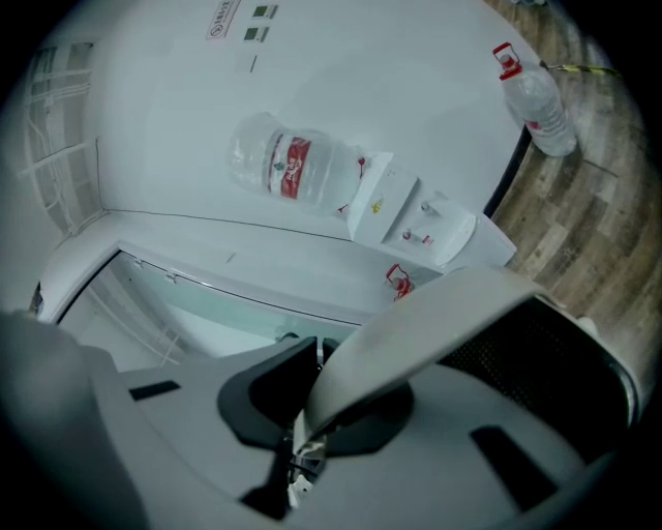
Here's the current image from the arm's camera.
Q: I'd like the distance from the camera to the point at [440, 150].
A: Approximately 49.0 centimetres.
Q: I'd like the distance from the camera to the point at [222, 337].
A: Approximately 199.0 centimetres.
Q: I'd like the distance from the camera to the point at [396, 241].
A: Approximately 51.1 centimetres.
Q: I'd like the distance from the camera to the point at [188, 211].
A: Approximately 72.1 centimetres.
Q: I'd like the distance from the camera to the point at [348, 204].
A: Approximately 52.8 centimetres.
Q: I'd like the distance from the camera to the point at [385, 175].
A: Approximately 37.3 centimetres.
